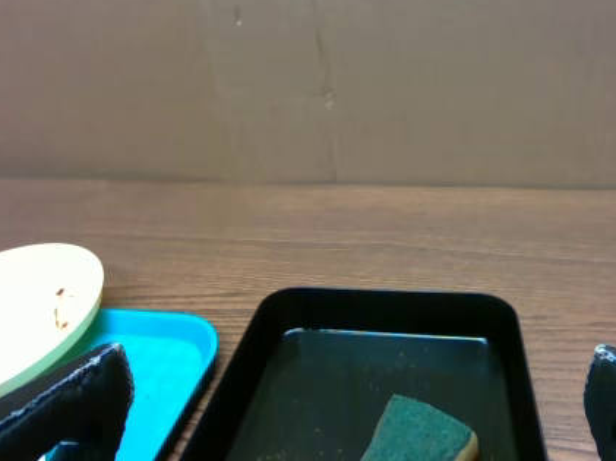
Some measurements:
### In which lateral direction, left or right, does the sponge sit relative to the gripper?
right

